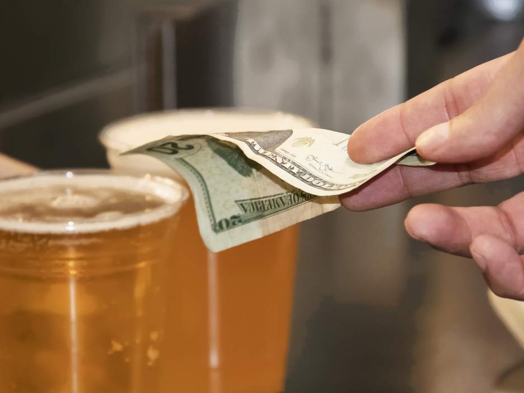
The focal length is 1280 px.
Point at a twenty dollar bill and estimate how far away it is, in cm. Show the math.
Location: (263, 180)
Edges: (113, 163), (429, 163)
Span in pixels = 429 - 113 = 316 px
True span: about 13.0 cm
Distance from the camera = focal length * true span / span in pixels = 1280 * 13.0 / 316 = 52.7 cm
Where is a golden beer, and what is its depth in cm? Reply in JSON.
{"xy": [219, 284], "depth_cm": 57.9}
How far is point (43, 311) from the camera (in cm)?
49.3
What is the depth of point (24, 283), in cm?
49.3
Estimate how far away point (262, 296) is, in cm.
58.3
